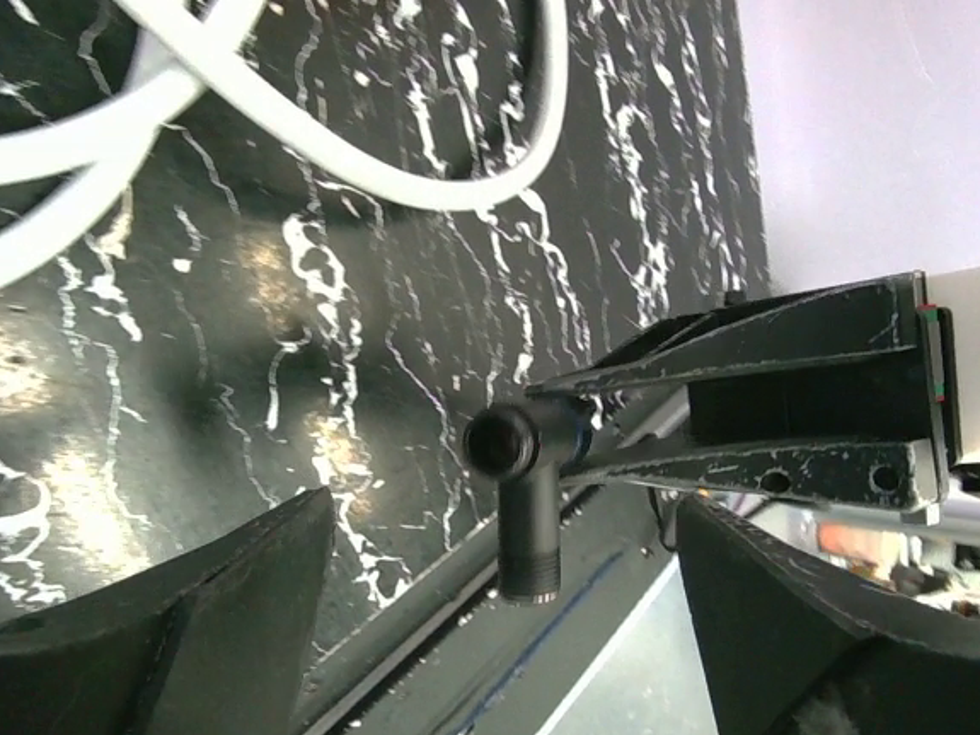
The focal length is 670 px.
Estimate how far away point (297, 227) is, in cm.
30.6
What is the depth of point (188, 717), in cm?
8.3
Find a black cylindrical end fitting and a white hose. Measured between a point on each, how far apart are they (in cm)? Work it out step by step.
Black cylindrical end fitting: pixel (529, 512), depth ≈ 20.6 cm
White hose: pixel (104, 140), depth ≈ 22.4 cm
Offset in the image plane ≈ 19.0 cm
Depth offset = 22.4 − 20.6 = 1.8 cm
Total distance = √(offset in the image plane² + depth offset²) = √(19.0² + 1.8²) = 19.1 cm
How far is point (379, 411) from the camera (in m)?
0.347
